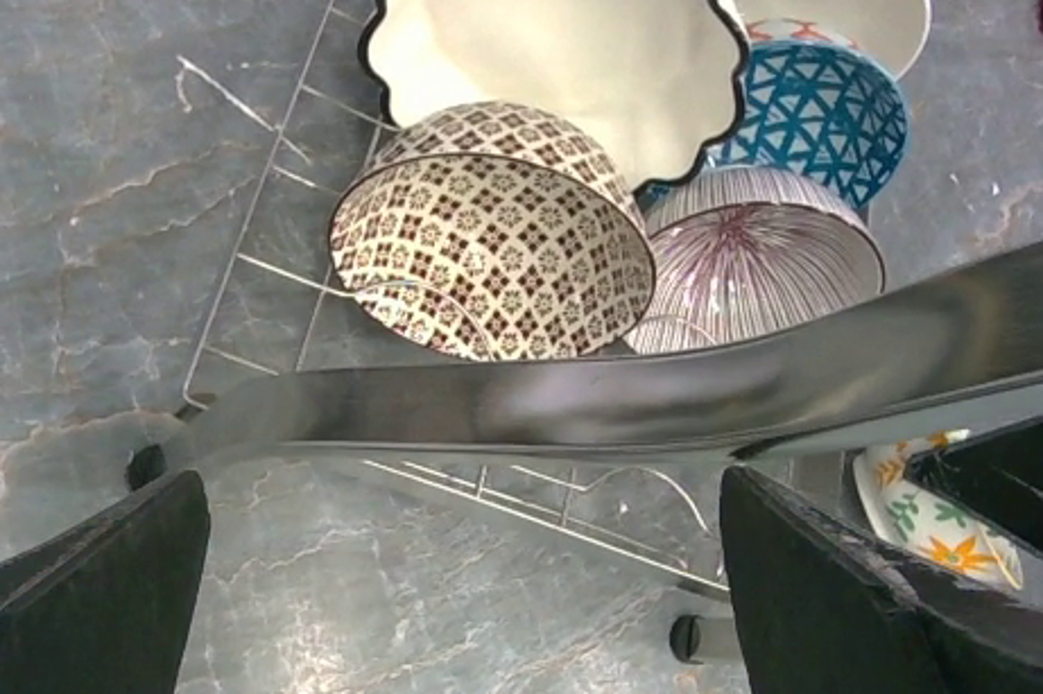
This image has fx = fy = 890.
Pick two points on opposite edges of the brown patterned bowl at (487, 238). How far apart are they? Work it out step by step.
Actual size: about 10.8 cm
Edges: (331, 230), (643, 230)
Size in the image = 643 - 331 = 312 px
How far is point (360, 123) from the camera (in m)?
0.405
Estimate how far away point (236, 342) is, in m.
0.358
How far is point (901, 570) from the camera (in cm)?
9.8
